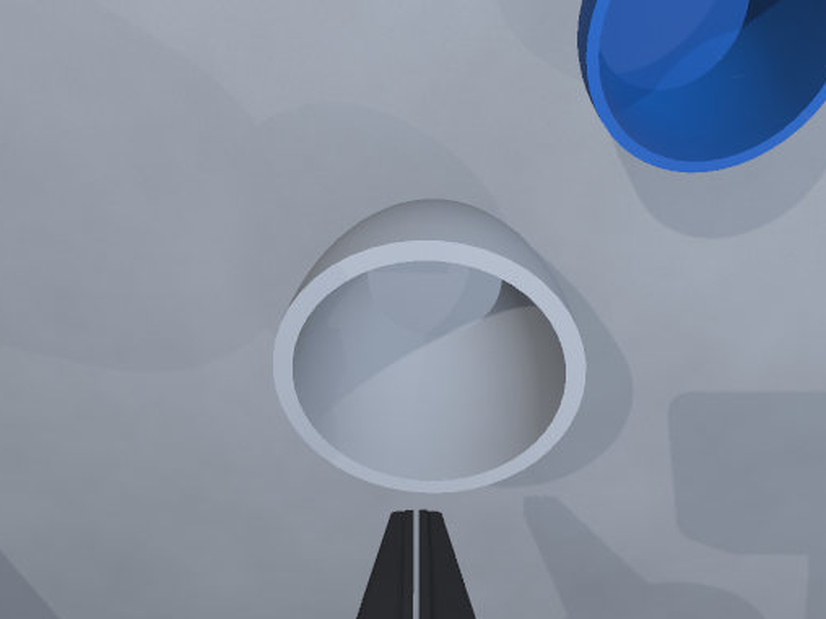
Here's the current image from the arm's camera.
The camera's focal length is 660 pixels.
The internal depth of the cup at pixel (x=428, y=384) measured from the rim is 51 millimeters.
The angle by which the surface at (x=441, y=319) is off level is 0°.
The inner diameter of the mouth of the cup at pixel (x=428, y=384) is 63 millimeters.
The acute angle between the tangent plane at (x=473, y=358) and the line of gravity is 21°.
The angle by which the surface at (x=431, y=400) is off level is 75°.
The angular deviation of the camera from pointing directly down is 31°.
